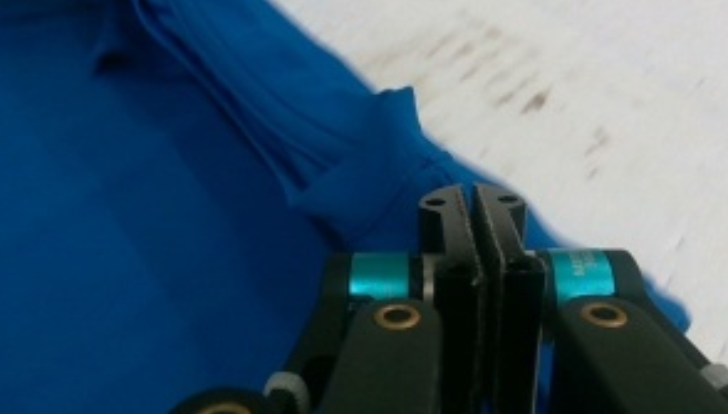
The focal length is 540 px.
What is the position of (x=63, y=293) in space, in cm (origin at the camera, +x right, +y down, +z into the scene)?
(-9.6, 2.8, 18.0)

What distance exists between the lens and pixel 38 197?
20.4 centimetres

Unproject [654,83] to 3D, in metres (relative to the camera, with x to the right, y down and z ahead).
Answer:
(0.136, -0.058, 0.242)

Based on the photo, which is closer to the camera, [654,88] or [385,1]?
[654,88]

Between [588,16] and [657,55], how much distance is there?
0.042 m

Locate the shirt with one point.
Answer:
[372,149]

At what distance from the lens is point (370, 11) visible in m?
0.273

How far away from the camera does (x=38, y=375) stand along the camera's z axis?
16.1cm

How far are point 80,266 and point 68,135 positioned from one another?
0.209 feet

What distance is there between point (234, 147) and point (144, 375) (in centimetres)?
9.1

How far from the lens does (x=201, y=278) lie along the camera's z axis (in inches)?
7.15

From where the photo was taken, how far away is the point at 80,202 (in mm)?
203

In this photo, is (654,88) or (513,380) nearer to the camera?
(513,380)

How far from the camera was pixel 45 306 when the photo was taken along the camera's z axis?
177 mm

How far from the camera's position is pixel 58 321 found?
174 millimetres

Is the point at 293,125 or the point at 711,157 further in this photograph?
the point at 711,157

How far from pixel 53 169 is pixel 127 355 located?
0.282ft

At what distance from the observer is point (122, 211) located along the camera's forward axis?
0.654 ft
